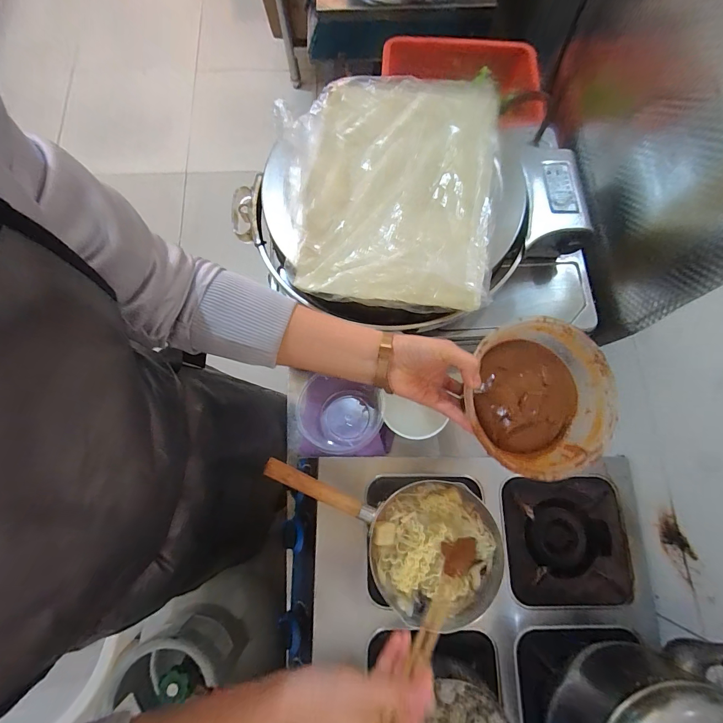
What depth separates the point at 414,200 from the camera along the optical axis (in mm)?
534

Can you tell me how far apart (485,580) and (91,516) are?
0.478m

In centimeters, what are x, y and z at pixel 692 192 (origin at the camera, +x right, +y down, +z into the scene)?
(43.8, -22.4, 47.6)

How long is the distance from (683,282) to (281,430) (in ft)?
2.248

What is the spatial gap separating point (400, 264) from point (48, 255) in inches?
14.68

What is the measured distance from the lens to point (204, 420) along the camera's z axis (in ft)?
1.464

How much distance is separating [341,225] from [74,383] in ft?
1.349

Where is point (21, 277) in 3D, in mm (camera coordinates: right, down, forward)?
(-161, -40, 170)

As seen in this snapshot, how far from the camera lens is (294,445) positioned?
0.715 meters

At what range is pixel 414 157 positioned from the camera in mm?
553

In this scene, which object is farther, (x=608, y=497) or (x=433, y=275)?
(x=608, y=497)

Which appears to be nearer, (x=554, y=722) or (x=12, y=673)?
(x=12, y=673)

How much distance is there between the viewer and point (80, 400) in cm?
20.6

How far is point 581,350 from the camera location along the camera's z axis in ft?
1.276

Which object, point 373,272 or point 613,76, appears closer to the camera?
point 373,272

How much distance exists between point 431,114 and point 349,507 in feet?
1.981

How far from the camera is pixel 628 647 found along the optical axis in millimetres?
469

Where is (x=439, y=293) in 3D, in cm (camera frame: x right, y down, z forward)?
(10.6, -9.2, 49.0)

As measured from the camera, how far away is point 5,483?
17.2cm

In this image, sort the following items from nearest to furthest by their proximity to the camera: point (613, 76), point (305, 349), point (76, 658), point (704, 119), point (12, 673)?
point (12, 673)
point (305, 349)
point (704, 119)
point (76, 658)
point (613, 76)

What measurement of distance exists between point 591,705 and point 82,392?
66.9 cm

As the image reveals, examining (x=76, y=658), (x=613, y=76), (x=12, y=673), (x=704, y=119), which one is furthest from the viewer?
(x=613, y=76)

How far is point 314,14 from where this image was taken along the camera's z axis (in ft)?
3.070
